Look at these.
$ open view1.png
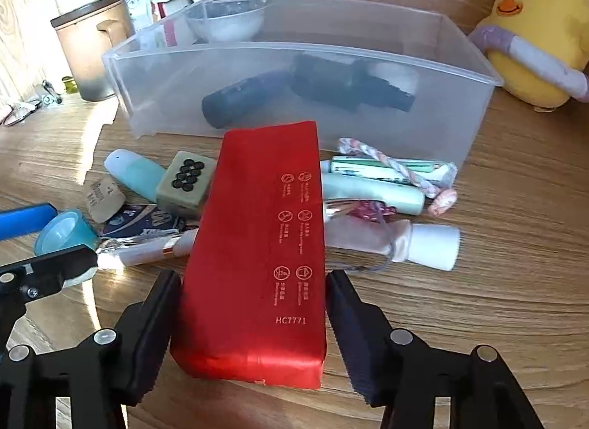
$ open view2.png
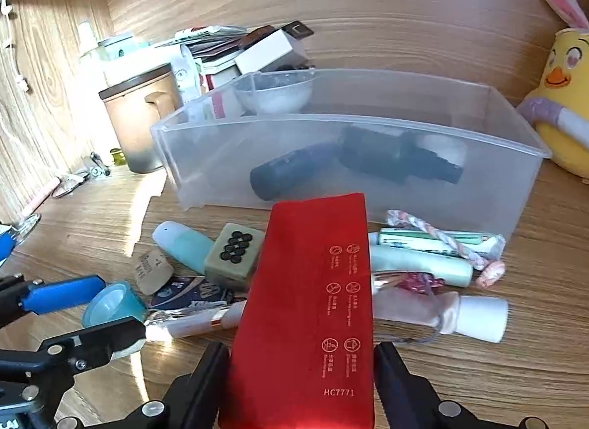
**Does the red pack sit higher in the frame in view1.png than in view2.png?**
Yes.

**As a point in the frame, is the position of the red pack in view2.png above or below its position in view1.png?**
Below.

